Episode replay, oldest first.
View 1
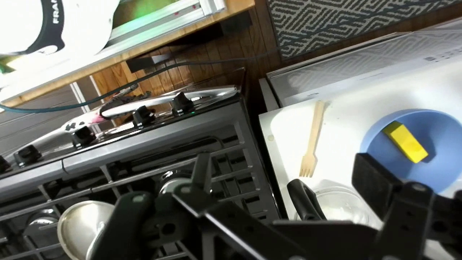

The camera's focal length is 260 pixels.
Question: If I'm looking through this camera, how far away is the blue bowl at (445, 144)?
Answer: 18.0 inches

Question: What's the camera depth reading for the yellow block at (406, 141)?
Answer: 18.6 inches

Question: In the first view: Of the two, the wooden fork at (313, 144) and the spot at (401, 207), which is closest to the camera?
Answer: the spot at (401, 207)

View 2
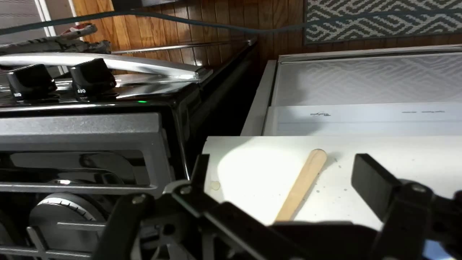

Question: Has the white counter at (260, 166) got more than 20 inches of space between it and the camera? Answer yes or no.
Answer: no

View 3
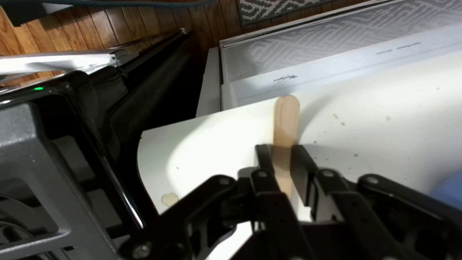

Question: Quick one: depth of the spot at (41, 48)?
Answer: 39.8 inches

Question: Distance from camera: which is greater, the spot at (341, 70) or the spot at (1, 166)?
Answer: the spot at (341, 70)

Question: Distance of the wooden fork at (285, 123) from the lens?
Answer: 6.7 inches

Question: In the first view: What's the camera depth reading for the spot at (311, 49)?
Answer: 52.0 inches

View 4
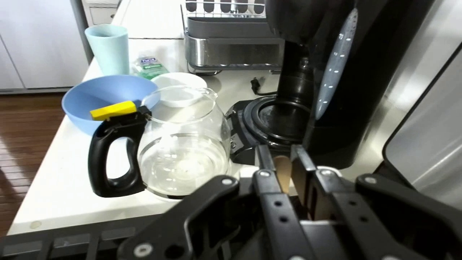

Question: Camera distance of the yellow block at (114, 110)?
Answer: 20.6 inches

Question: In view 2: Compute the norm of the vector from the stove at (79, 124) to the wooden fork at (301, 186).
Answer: 8.6 inches

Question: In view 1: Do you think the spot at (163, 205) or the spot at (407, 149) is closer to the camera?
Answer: the spot at (163, 205)

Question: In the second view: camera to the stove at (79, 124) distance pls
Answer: 9.7 inches

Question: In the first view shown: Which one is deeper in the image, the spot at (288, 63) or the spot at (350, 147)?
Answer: the spot at (288, 63)

